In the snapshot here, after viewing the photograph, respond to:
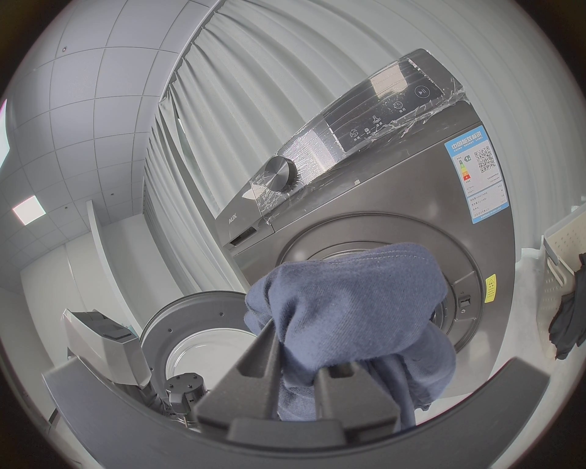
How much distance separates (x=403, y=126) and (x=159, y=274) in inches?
188.34

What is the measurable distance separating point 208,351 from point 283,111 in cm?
107.1

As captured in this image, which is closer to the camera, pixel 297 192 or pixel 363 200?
pixel 363 200

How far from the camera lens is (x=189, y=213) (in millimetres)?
1412

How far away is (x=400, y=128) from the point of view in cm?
14.7

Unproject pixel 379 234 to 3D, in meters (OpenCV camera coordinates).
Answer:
(0.131, 0.001, 0.225)

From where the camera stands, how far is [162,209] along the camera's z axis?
73.96 inches

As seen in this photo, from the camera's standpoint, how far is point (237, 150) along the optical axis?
0.987 meters

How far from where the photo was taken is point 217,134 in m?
1.025

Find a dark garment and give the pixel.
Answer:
(571, 323)

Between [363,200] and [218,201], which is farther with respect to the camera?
[218,201]

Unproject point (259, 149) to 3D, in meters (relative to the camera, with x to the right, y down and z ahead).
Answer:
(-0.214, -0.525, 0.906)

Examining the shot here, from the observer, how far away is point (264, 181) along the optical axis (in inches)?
11.51

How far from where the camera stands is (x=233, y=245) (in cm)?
42.6

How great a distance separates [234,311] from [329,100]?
0.946 meters

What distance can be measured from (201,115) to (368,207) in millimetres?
1552

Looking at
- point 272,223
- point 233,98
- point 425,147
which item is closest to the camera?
point 425,147

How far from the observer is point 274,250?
1.137 feet
